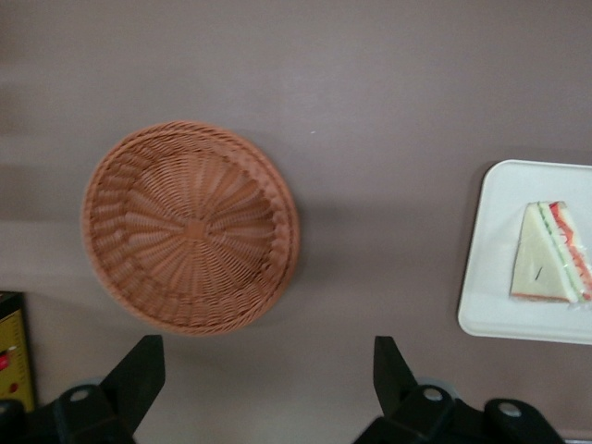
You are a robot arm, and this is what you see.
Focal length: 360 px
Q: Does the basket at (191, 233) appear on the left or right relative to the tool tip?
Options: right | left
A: left
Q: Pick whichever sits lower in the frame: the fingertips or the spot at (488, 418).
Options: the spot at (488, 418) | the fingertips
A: the spot at (488, 418)
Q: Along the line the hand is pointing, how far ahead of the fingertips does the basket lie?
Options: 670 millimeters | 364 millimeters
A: 364 millimeters
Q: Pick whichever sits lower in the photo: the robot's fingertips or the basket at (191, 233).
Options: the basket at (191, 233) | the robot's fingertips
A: the robot's fingertips
